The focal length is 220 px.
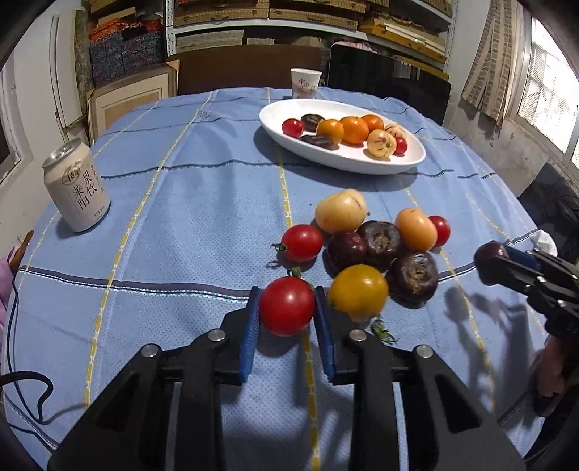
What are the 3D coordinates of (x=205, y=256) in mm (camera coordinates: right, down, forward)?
(-63, 14, 166)

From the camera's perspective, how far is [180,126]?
334 mm

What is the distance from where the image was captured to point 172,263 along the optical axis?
15.9cm

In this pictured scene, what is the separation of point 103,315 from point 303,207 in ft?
0.66

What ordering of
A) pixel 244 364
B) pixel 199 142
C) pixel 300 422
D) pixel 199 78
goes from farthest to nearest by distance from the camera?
pixel 199 78 > pixel 199 142 > pixel 300 422 > pixel 244 364

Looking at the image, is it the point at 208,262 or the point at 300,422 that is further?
the point at 208,262

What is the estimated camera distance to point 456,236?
0.20 metres

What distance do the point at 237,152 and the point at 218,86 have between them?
109.6 centimetres

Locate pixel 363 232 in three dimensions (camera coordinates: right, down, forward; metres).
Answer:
(0.061, -0.005, 0.170)

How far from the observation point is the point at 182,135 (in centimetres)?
30.7

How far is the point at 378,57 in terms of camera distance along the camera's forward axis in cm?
186.1

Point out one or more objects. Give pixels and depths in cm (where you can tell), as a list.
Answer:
- drink can (77, 186)
- white oval plate (409, 161)
- thin cable (14, 308)
- pale melon (340, 211): 16.2 cm
- yellow tomato (358, 293): 12.4 cm
- paper cup (305, 83): 41.0 cm

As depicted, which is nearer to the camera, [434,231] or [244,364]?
[244,364]

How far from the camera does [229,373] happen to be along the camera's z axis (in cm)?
6.4

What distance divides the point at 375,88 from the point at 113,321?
307.2 centimetres

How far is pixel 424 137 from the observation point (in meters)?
0.37

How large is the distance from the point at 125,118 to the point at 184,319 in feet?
1.81

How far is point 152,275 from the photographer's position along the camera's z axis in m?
0.15
